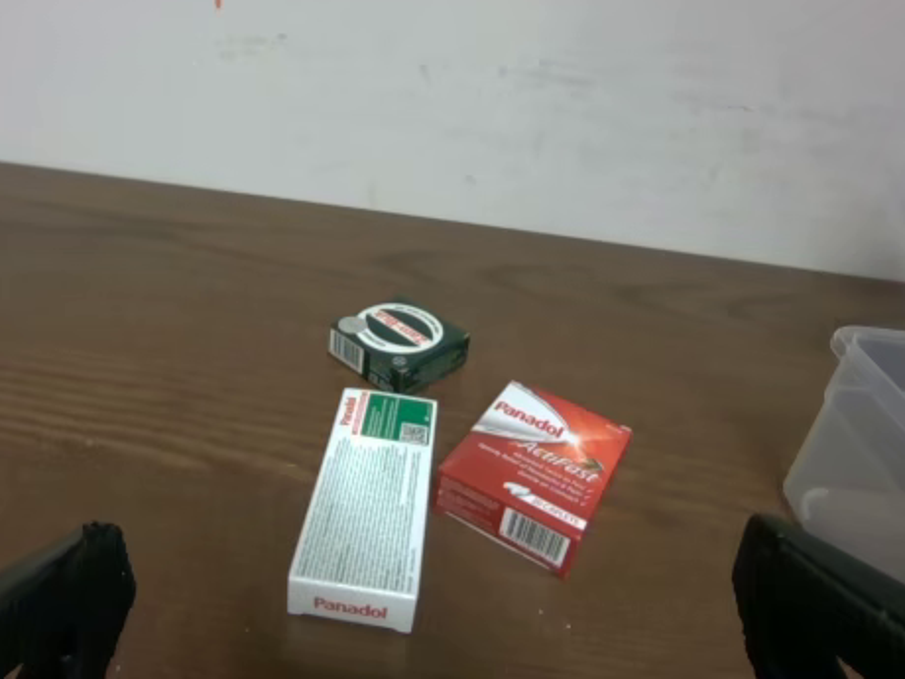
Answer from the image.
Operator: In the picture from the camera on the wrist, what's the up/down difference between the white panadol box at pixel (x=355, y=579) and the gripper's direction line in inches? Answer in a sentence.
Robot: Shift 4.9 inches down to line up.
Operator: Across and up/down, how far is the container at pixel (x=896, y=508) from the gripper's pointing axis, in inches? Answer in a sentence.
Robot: You'd move 7.8 inches right and 4.4 inches down.
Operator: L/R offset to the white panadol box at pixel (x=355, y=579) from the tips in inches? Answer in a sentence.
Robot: That's 0.9 inches left.
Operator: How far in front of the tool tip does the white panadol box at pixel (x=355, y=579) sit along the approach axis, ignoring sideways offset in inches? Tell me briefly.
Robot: 4.2 inches or so.
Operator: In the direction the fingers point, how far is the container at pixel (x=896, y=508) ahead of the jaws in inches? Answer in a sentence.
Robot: I'd say 5.2 inches.
